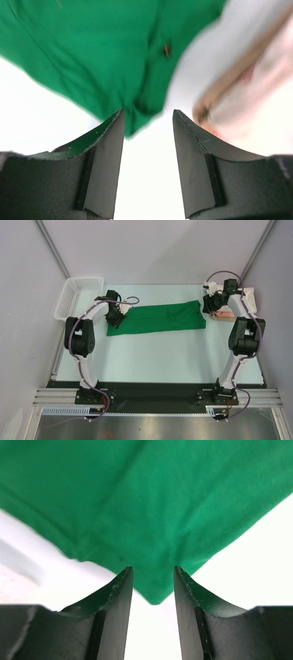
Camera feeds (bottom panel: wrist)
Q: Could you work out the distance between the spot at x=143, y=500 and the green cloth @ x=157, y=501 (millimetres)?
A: 11
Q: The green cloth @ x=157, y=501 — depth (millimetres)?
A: 152
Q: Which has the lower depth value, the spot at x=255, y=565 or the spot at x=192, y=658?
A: spot at x=192, y=658
